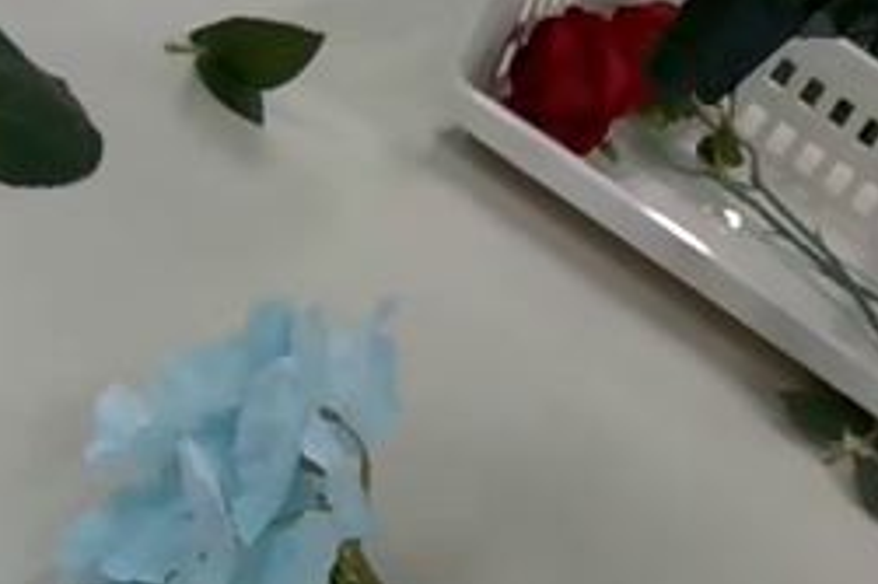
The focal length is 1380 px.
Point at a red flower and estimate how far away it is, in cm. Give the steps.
Pixel: (571, 78)
Edge pixels: (591, 12), (591, 148)
Span in pixels = 148 - 12 = 136 px
True span ≈ 8.2 cm
Depth = focal length × true span / span in pixels = 1380 × 8.2 / 136 = 83.2 cm
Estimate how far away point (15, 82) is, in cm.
60.7
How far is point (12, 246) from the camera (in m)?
0.56
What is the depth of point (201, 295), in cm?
59.9
